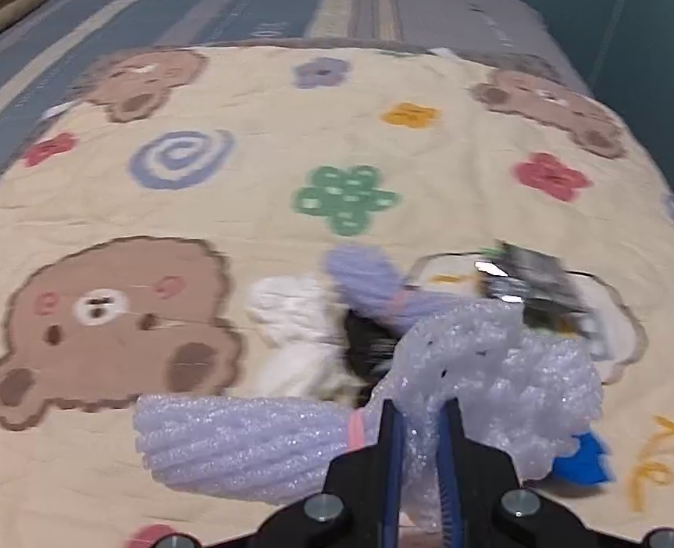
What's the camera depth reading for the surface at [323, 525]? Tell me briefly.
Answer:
Estimated at 7.2 cm.
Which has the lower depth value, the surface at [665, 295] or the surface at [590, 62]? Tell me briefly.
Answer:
The surface at [665, 295] is the nearer one.
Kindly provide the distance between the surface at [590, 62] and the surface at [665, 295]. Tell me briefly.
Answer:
148.7 cm
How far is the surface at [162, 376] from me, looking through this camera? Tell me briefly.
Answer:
32.4 cm, roughly.
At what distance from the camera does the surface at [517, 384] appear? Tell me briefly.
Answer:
Depth: 10.8 cm.
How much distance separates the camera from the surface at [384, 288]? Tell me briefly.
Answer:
About 29.8 cm from the camera.
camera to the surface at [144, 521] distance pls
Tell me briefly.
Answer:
The surface at [144, 521] sits about 24.9 cm away.
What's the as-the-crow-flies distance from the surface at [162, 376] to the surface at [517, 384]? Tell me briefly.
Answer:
They're about 27.9 cm apart.
